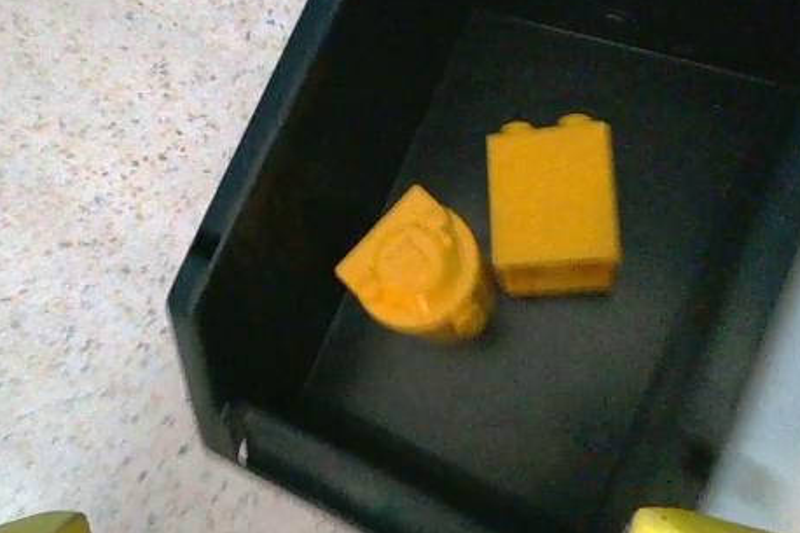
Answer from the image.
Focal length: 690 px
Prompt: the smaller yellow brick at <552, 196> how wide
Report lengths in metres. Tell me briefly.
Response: Just about 0.032 metres.

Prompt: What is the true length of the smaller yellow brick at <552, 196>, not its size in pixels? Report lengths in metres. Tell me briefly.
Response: It measures roughly 0.046 metres.

